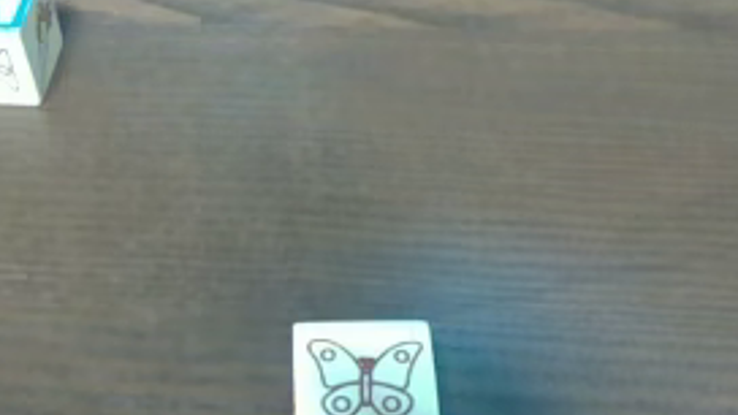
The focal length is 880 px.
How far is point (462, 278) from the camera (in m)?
0.238
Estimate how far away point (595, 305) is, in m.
0.233
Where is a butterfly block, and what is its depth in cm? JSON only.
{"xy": [362, 362], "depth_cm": 18.6}
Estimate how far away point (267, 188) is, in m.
0.255
